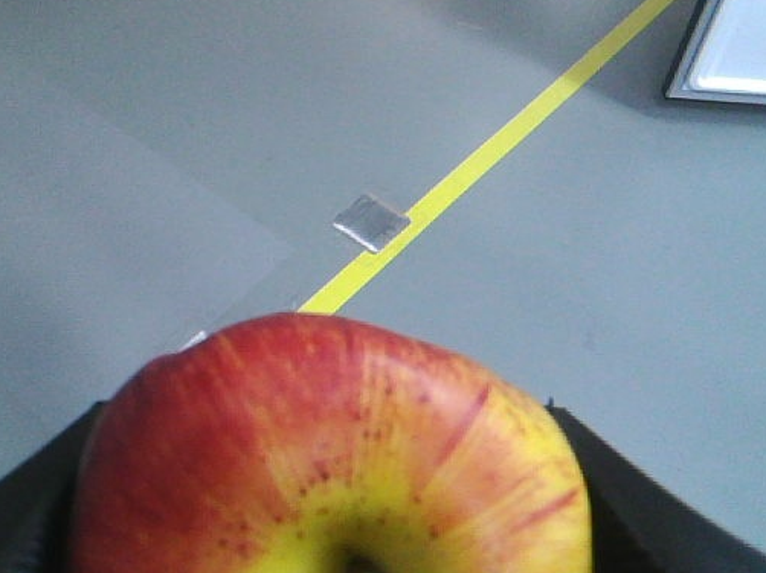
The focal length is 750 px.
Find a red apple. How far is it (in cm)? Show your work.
Position in the image: (310, 485)
Endpoints: (78, 486), (583, 486)
Apparent size = 583 - 78 = 505 px
True size ≈ 6.3 cm
Depth = focal length × true size / apparent size = 750 × 6.3 / 505 = 9.4 cm
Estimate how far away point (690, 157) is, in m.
1.607
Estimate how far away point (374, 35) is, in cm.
190.9
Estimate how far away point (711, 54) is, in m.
1.559
